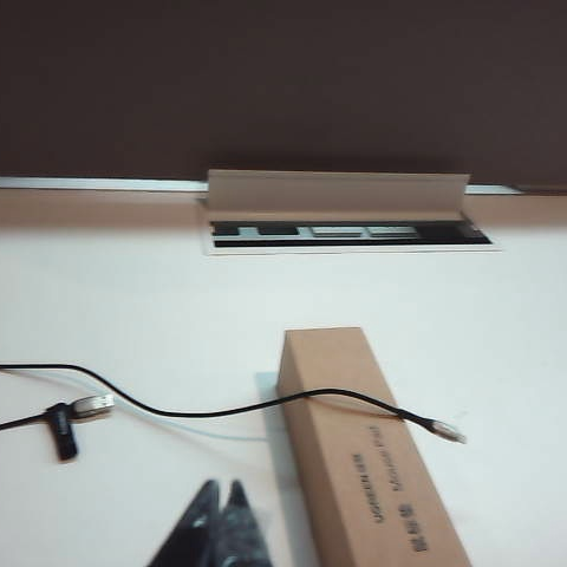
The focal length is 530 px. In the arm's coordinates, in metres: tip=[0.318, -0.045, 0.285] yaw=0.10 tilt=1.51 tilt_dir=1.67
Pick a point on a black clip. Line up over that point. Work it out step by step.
Black clip: pixel (66, 429)
Spot straight below the gripper: below the image
Error right in the image ≈ -0.130 m
Error up in the image ≈ 0.216 m
Image right, in the arm's axes = (cos(yaw), sin(yaw)) = (cos(0.10), sin(0.10)) = (0.995, 0.100)
Image up, in the arm's axes = (-sin(yaw), cos(yaw)) = (-0.100, 0.995)
Move = error right × image right + error up × image up = -0.130 × (0.995, 0.100) + 0.216 × (-0.100, 0.995) = (-0.151, 0.202) m
New position = tip + move = (0.318, -0.045) + (-0.151, 0.202) = (0.167, 0.157) m
Length of the move = √((-0.151)² + 0.202²) = 0.252 m
Lined up already (within 0.02 m)? 0.252 ≥ 0.02, so no
